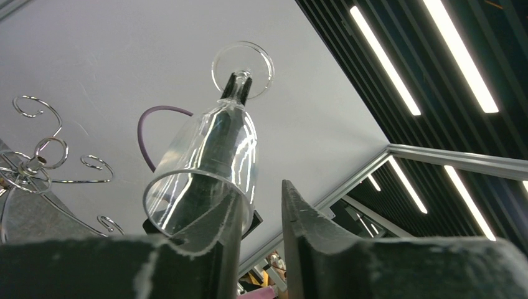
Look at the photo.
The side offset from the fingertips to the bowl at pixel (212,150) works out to 0.03 m to the left.
